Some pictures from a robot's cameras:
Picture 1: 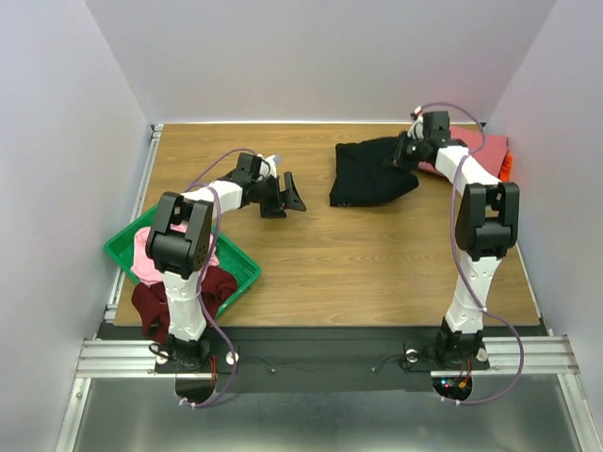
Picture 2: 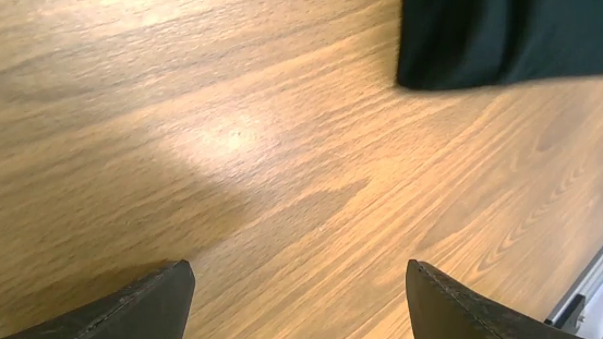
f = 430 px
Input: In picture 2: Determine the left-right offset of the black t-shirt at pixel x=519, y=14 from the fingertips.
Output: Right 10.3cm
